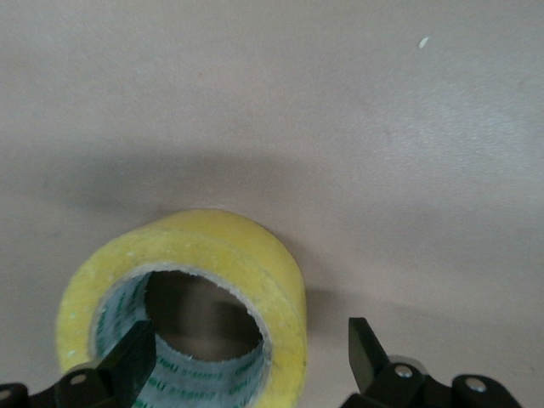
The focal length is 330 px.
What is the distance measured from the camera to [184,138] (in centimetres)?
16.5

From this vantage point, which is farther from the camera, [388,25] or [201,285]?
[201,285]

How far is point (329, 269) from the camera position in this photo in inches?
6.63

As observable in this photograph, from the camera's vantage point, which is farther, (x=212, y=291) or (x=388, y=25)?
(x=212, y=291)

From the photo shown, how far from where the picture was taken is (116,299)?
0.484 ft

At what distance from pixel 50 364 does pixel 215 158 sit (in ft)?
0.52

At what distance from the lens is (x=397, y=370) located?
104mm

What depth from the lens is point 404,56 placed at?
150 millimetres

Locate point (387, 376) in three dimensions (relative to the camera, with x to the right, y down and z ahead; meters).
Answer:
(0.035, 0.054, 0.102)

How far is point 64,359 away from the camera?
0.470 feet

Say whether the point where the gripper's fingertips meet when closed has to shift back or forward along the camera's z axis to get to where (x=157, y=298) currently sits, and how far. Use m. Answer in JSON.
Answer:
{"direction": "forward", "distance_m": 0.020}

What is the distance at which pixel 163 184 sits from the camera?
0.17 metres

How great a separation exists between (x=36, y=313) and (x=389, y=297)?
0.20 m

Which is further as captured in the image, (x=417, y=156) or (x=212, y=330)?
(x=212, y=330)

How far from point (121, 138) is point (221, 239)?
8.2 centimetres

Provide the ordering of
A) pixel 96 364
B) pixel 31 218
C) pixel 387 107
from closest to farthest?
pixel 96 364, pixel 387 107, pixel 31 218

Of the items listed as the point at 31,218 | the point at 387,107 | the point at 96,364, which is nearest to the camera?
the point at 96,364

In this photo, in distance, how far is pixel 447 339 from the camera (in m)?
0.17

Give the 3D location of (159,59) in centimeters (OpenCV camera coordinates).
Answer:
(-5.6, -7.2, 16.0)

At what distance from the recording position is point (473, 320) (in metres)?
0.17

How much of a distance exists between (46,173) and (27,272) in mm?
59

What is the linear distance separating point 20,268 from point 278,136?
16.4 centimetres

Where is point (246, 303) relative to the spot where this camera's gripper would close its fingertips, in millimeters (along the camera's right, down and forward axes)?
(0, -20, -31)

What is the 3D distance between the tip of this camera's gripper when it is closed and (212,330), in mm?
33

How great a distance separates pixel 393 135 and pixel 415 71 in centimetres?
3.0

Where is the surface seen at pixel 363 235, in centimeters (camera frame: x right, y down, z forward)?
(4.5, 1.5, 16.4)

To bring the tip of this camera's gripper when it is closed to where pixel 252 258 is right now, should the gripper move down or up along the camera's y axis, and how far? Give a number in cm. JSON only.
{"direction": "up", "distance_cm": 3.9}
